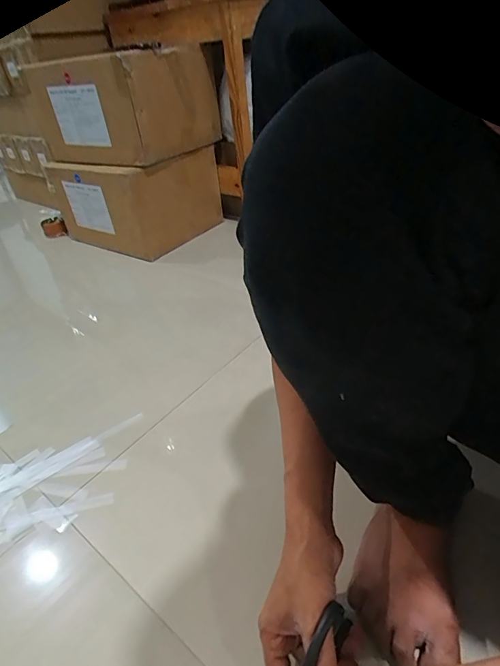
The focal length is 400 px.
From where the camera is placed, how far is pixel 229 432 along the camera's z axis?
0.635 metres

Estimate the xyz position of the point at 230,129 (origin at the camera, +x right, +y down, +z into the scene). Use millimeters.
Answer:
(-62, -646, 1267)

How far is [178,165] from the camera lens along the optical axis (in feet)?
3.757

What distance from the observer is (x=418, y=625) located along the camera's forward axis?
1.254 ft

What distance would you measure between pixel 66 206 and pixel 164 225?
1.287 ft

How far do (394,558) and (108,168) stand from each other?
1.098 m

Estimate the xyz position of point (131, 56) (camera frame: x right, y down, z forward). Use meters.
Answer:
(-0.273, -0.635, 0.917)

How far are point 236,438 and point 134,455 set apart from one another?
0.161 metres

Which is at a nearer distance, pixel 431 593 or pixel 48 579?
pixel 431 593

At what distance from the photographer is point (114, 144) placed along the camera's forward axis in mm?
1058

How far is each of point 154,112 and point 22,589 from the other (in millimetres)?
1020

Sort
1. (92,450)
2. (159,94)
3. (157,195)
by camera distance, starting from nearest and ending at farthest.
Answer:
(92,450) → (159,94) → (157,195)

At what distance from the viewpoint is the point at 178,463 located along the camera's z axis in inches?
23.60

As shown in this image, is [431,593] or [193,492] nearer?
[431,593]

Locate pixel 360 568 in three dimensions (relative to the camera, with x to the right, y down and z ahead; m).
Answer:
(0.121, 0.258, 0.436)

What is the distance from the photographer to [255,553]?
48.9 centimetres

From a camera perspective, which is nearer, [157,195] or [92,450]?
[92,450]

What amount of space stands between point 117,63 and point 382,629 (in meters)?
1.136

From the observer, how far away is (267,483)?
0.556 metres

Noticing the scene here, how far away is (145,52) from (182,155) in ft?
0.893

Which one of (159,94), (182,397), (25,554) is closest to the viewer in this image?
(25,554)

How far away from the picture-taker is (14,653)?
428 millimetres

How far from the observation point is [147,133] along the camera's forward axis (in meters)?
1.020
